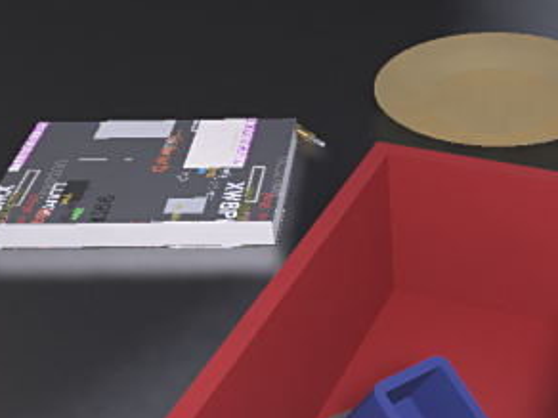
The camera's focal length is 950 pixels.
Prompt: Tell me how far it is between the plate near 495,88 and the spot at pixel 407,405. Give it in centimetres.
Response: 48.5cm.

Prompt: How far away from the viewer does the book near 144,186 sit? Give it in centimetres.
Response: 81.4cm.

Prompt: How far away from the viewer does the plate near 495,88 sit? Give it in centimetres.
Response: 94.3cm.

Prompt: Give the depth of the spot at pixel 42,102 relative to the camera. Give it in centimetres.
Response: 101.6cm.

